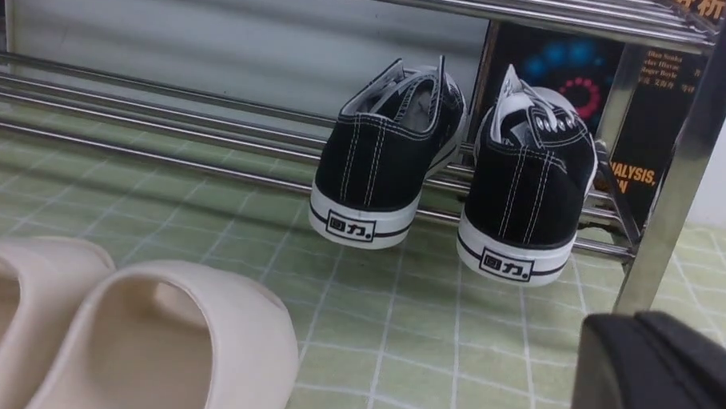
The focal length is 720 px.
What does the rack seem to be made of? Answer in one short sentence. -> The rack seems to be made of shiny metal tubes.
For this image, determine the depth of the spot at column 55, row 225. Give it in centimeters. Round it. -> 57 cm.
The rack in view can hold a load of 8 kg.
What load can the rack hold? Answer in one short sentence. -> The rack can hold a load of 8 kg.
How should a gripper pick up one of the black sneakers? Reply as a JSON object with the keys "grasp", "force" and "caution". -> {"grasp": "pinch the heel collar from above", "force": "gentle to moderate", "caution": "lift it clear of the rack bars before pulling it away"}
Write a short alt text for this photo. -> Black sneakers on a low shoe rack
